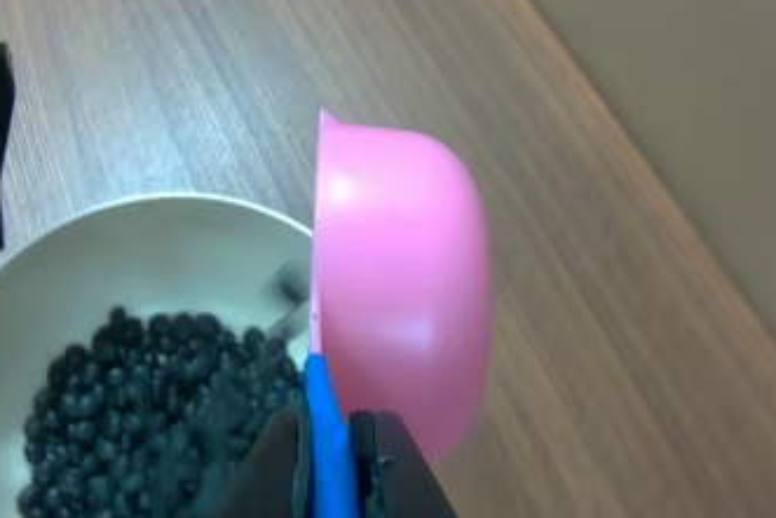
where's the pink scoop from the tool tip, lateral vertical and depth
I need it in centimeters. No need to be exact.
Move the gripper 1 centimetre right, 0 centimetres up and 4 centimetres forward.

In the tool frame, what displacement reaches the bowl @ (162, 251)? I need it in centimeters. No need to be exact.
In the gripper frame, the offset from the fingertips to the bowl @ (162, 251) is 8 centimetres left, 9 centimetres down and 20 centimetres forward.

